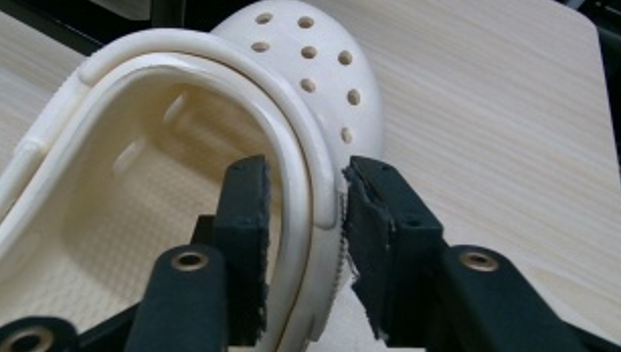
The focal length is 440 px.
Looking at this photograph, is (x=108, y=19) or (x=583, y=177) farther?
(x=583, y=177)

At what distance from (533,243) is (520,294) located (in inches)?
8.02

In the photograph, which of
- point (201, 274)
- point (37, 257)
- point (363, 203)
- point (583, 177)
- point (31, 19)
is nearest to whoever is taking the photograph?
point (201, 274)

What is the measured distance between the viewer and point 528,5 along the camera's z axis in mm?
441

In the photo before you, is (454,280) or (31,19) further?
(31,19)

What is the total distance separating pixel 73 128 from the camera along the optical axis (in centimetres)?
11.3

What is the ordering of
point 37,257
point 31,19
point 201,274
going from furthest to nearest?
1. point 31,19
2. point 37,257
3. point 201,274

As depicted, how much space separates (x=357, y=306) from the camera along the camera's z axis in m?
0.194

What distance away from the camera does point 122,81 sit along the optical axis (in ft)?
0.365

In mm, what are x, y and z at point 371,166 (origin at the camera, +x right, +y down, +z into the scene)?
(14, -2, 109)

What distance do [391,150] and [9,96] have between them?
0.204 meters

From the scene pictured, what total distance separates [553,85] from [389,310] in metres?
0.341

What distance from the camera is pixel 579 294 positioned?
0.781 feet

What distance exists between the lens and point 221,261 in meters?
0.070

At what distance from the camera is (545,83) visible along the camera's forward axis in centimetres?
35.8

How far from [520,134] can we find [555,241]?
3.23 inches

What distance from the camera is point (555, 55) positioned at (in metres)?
0.391

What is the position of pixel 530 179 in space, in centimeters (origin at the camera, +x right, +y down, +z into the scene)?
(13.4, 0.2, 28.2)

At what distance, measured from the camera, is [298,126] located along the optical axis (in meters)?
0.108

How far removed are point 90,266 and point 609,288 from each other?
0.842ft

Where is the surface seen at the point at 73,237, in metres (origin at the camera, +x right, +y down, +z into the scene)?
(-0.093, 0.024, 0.164)

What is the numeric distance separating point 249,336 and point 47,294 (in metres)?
0.113

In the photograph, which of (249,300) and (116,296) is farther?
(116,296)
